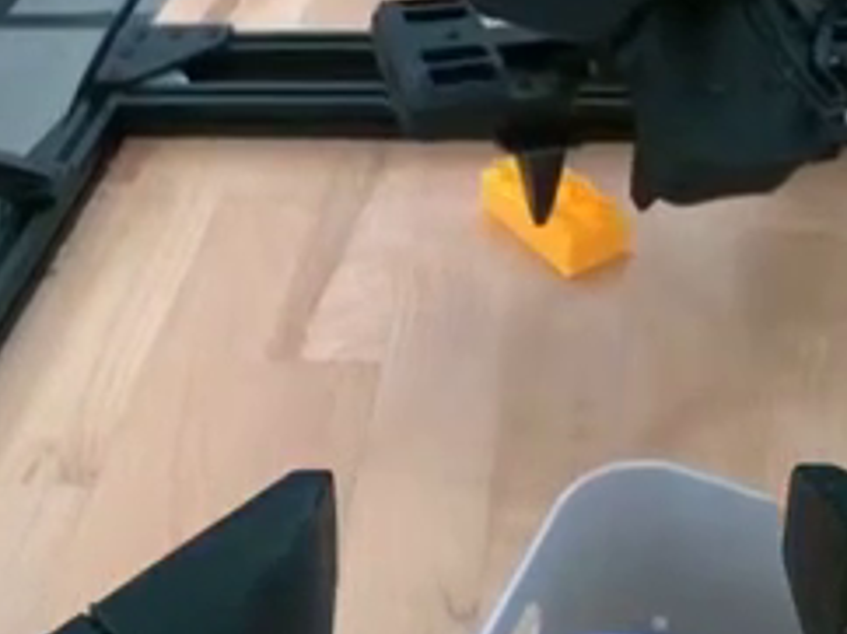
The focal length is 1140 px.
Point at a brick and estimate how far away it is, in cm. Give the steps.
Pixel: (554, 232)
Edges: (492, 161), (618, 262)
Size in the image = √((618 - 492)² + (262 - 161)²) = 161 px
Actual size ≈ 7.1 cm
Distance = focal length × actual size / size in the image = 1140 × 7.1 / 161 = 50.3 cm
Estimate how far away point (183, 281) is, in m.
0.483
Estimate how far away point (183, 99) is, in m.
0.561
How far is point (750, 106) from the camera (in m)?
0.329
